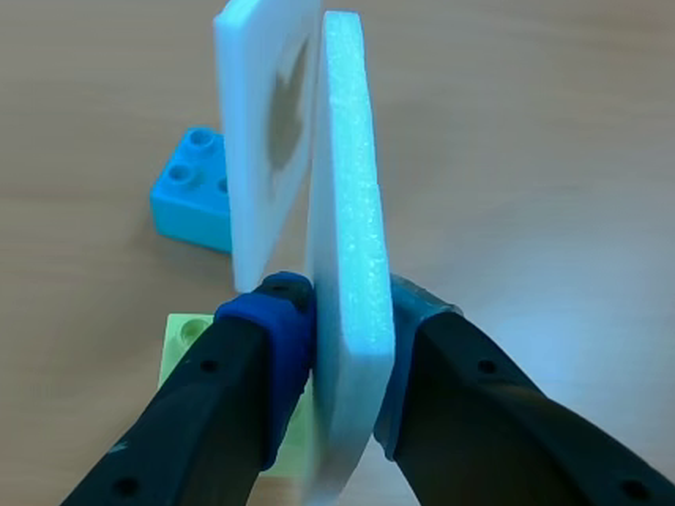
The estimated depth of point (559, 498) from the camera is 0.07 m.
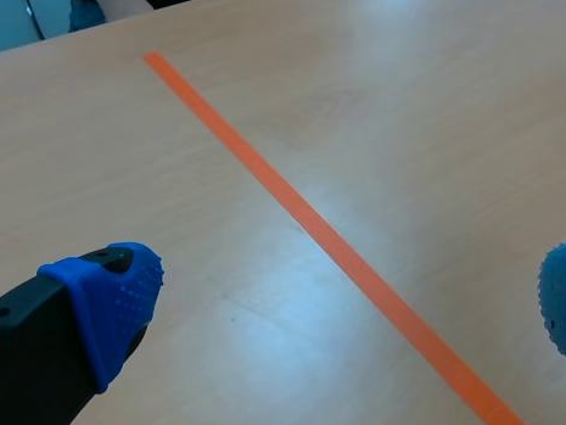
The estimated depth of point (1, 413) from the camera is 0.07 m.
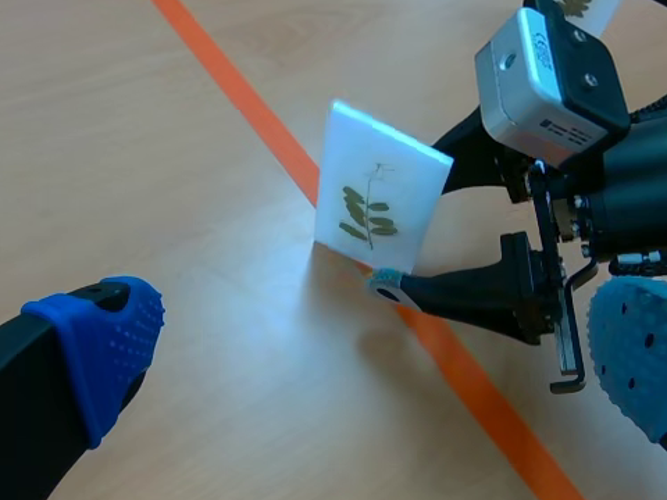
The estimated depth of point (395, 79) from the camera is 0.39 m.
